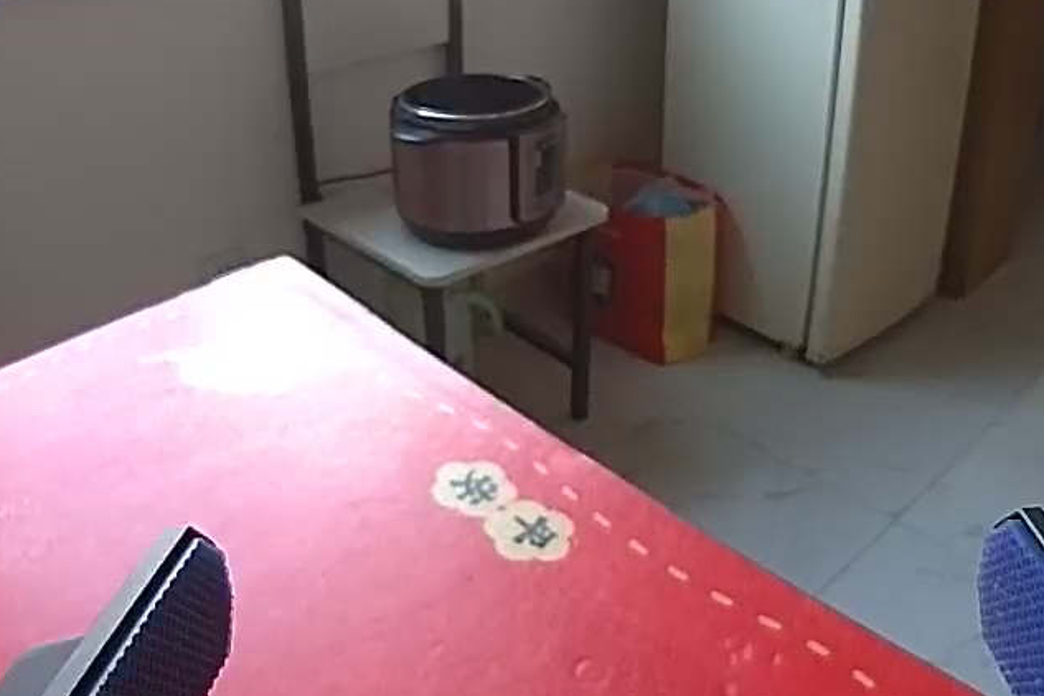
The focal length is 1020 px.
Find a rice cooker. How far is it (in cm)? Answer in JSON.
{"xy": [479, 147], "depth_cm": 147.8}
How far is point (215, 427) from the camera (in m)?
0.68
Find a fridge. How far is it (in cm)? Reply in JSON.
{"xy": [818, 94], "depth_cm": 181.0}
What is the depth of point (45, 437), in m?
0.66
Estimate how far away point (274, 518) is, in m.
0.60
